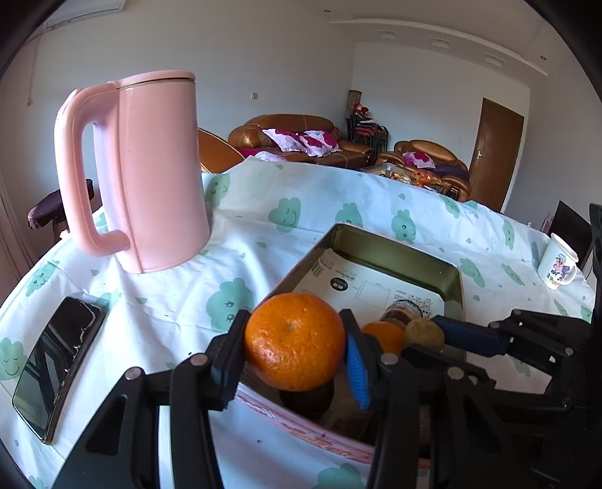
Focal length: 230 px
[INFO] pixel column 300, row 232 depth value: 30.9 cm.
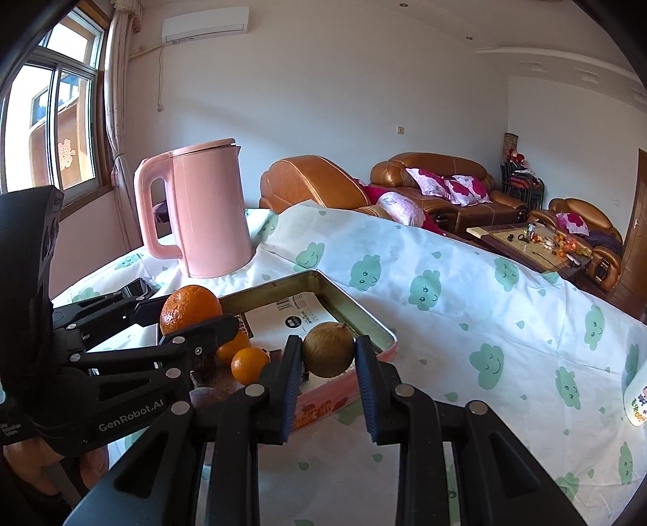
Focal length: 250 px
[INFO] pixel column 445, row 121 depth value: 247.0 cm.
